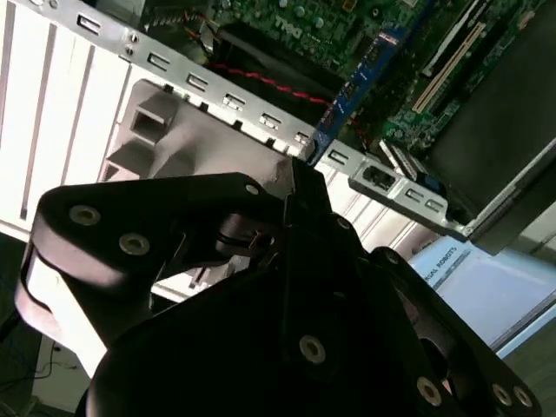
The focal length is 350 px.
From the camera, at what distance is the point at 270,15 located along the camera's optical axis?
0.302 meters

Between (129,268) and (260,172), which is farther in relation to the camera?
(260,172)

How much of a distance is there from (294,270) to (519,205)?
0.190 metres

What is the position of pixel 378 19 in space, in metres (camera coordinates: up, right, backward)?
(0.162, 0.088, -0.298)

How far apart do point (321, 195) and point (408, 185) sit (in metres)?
0.109

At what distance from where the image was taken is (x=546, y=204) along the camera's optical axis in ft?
0.675

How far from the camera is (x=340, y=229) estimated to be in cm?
12.2

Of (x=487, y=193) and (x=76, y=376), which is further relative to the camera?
(x=76, y=376)

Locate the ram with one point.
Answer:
(352, 91)

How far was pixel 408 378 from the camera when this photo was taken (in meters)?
0.068

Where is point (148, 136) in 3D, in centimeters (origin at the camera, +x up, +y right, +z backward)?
(6.6, -12.3, -33.1)

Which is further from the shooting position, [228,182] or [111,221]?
[228,182]

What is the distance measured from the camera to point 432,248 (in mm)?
382

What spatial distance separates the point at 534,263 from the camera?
0.408 metres

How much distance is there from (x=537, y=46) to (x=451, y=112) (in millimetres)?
80

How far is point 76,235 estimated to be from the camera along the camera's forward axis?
7.0cm

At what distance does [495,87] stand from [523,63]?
0.083 ft

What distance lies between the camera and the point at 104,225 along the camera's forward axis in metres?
0.076
